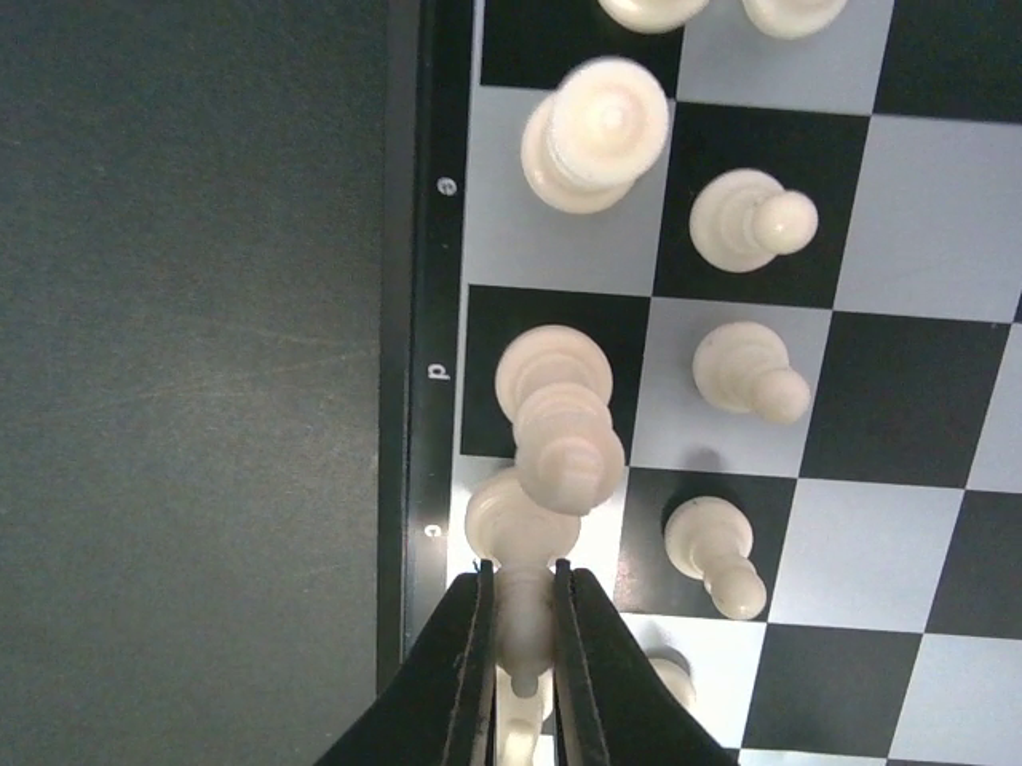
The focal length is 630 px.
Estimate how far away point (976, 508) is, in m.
0.116
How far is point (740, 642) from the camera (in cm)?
12.5
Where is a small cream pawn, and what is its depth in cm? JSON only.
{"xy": [743, 374], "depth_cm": 9.9}
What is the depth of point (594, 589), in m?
0.081
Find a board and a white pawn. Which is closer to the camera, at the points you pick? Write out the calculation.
Board: pixel (879, 658), depth ≈ 12.5 cm
White pawn: pixel (736, 230), depth ≈ 9.6 cm
Depths: 9.6 < 12.5
Closer: white pawn
